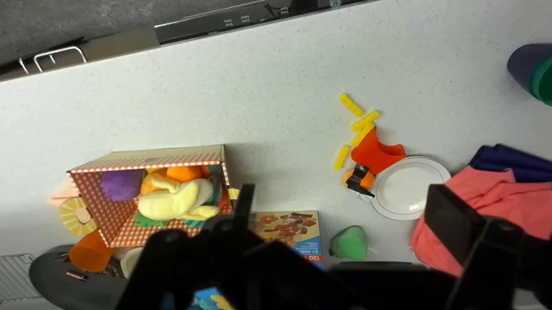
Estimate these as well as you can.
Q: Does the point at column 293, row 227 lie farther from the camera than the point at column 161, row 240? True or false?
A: True.
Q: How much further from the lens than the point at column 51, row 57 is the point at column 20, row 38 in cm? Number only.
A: 41.8
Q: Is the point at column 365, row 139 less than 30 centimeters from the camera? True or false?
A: False.
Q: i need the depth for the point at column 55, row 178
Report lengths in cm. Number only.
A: 64.3
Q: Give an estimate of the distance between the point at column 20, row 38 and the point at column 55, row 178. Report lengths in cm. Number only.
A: 107.4
